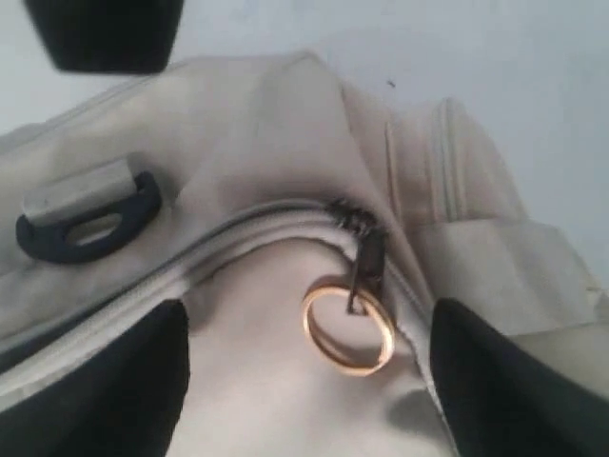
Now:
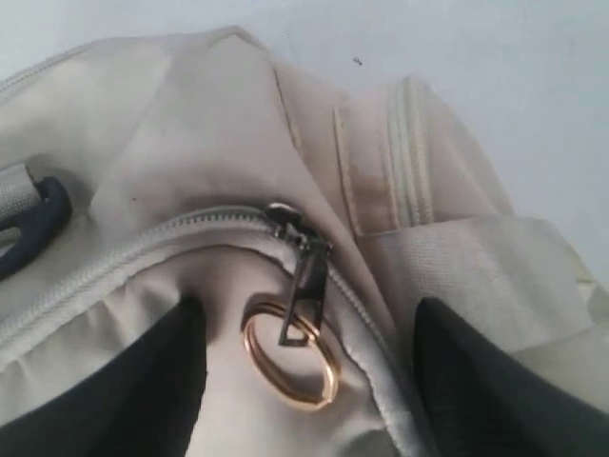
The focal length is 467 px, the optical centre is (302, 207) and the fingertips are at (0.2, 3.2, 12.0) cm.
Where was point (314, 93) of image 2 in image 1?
[370, 110]
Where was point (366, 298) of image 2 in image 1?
[413, 279]
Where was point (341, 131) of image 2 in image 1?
[391, 142]
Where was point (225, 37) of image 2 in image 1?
[302, 59]
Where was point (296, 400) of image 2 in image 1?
[350, 367]
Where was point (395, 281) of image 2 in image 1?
[433, 269]
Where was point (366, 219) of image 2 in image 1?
[411, 215]
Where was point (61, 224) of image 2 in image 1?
[156, 212]
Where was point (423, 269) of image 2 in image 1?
[456, 259]
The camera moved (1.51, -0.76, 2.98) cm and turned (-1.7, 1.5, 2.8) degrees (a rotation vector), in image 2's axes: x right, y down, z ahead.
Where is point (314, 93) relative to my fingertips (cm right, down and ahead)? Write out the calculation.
Same point in image 1: (370, 110)
Lens distortion: small
Without the rotation = (370, 110) rotated by (1.7, -1.5, -2.8) degrees = (353, 93)
Disparity in x = 353 − 314 = 39 px
Pixels from centre = 353 − 302 = 51 px
Depth = (focal length × move right − pixels from centre × move ahead) ÷ disparity = (467 × 1.51 − 51 × 2.98) ÷ 39 = (705.17 − 151.98) ÷ 39 = 553.19 ÷ 39 = 14.2 cm
Right of the camera = (x − centre x) × depth ÷ focal length = (314 − 302) × 14.2 ÷ 467 = 0.4 cm
Down from the camera = (y − centre y) × depth ÷ focal length = (93 − 207) × 14.2 ÷ 467 = -3.5 cm
From the fingertips = (right, down, depth) − fingertips = (0.4, -3.5, 14.2) − (0.2, 3.2, 12.0) = (0.2, -6.7, 2.2) cm
Between the fingers? no
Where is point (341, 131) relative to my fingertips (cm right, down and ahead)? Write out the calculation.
Same point in image 1: (391, 142)
Lens distortion: small
Without the rotation = (391, 142) rotated by (1.7, -1.5, -2.8) degrees = (375, 124)
Disparity in x = 375 − 341 = 34 px
Pixels from centre = 375 − 302 = 73 px
Depth = (focal length × move right − pixels from centre × move ahead) ÷ disparity = (467 × 1.51 − 73 × 2.98) ÷ 34 = (705.17 − 217.54) ÷ 34 = 487.63 ÷ 34 = 14.3 cm
Right of the camera = (x − centre x) × depth ÷ focal length = (341 − 302) × 14.3 ÷ 467 = 1.2 cm
Down from the camera = (y − centre y) × depth ÷ focal length = (131 − 207) × 14.3 ÷ 467 = -2.3 cm
From the fingertips = (right, down, depth) − fingertips = (1.2, -2.3, 14.3) − (0.2, 3.2, 12.0) = (1.0, -5.5, 2.3) cm
Between the fingers? no
